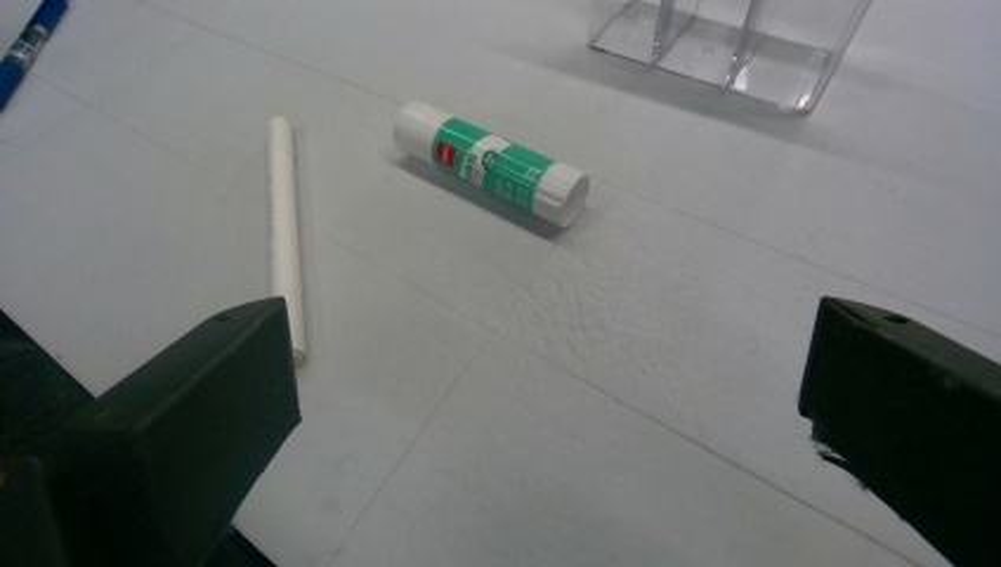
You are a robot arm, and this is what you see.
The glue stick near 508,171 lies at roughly 0.222 meters from the camera.
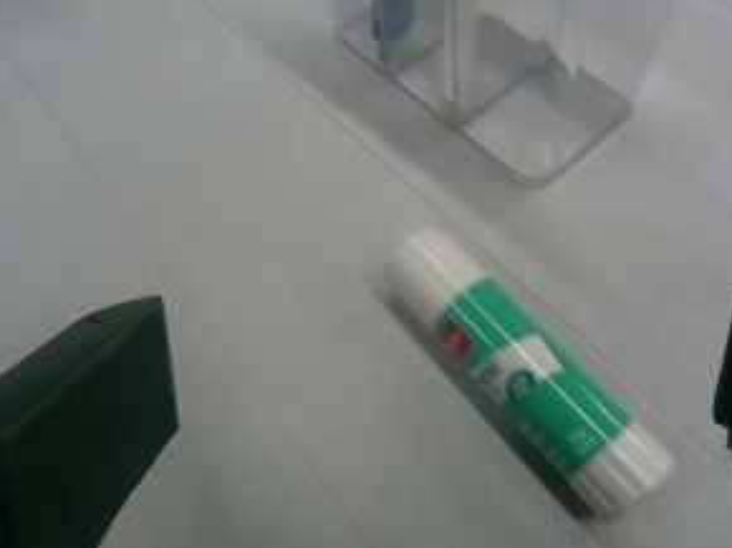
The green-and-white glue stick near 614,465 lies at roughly 0.138 meters from the camera.
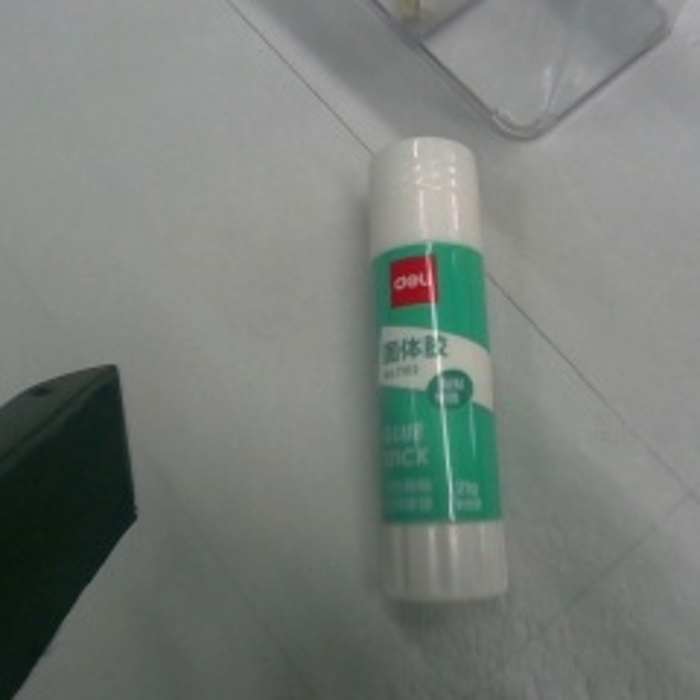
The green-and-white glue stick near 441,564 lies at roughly 0.128 meters from the camera.
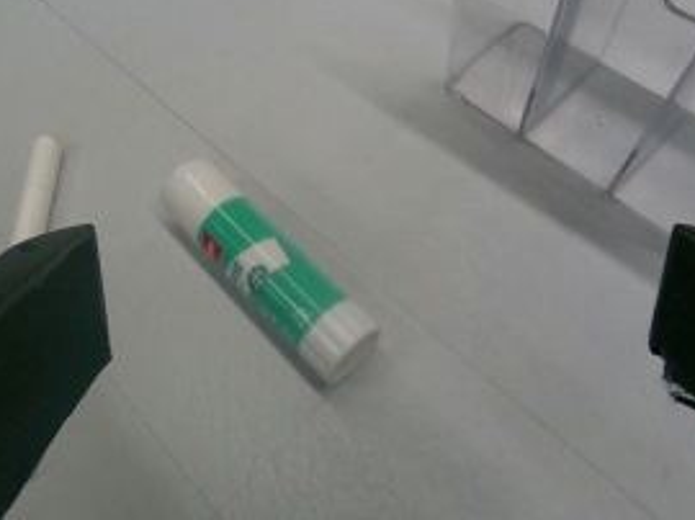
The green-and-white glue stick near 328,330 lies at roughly 0.177 meters from the camera.
